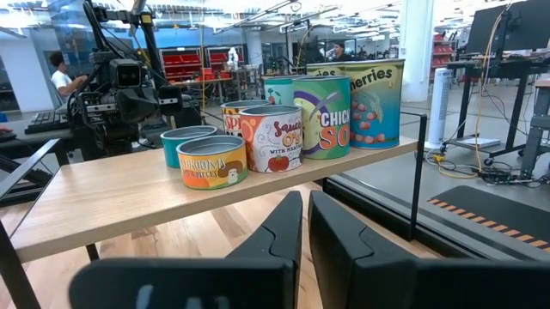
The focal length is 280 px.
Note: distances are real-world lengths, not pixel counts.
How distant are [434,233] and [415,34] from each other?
3.57 m

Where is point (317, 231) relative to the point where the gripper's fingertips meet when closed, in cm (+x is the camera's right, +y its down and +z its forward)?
(0.3, 0.6, -1.8)

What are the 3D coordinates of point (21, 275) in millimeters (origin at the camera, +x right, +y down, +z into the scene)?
(-174, 81, 186)

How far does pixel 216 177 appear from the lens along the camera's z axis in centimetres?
25.0

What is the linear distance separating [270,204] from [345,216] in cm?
44.7

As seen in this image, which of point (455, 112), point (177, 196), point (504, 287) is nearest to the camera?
point (504, 287)

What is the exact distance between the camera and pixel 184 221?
476mm

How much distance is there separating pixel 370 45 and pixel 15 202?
11.715 feet

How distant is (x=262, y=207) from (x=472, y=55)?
3171mm

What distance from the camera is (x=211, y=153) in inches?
9.59

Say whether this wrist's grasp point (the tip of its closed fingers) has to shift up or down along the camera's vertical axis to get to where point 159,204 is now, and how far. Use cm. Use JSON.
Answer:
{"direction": "down", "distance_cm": 2.2}

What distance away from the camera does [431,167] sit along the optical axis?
2.49m

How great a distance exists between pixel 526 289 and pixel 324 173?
0.845 feet

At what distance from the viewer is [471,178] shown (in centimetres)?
224.4

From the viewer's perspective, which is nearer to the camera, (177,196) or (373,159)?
(177,196)

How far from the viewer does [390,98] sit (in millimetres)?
321

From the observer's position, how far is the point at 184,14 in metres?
2.87

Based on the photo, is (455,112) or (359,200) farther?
(455,112)

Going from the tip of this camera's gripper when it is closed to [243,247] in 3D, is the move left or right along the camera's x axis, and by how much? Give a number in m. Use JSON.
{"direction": "left", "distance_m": 0.018}

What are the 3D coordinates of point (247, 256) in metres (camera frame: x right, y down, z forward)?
(-0.006, 0.021, 0.058)

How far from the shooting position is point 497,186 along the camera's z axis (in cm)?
210.2

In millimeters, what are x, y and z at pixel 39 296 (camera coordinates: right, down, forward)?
(-294, 172, 337)

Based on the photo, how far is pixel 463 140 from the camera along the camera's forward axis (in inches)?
116.75

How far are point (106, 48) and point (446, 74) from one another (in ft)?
10.19

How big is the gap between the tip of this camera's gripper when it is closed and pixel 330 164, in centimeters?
19.2

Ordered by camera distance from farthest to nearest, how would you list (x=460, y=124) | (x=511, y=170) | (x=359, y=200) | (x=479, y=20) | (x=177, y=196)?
(x=460, y=124)
(x=479, y=20)
(x=511, y=170)
(x=359, y=200)
(x=177, y=196)
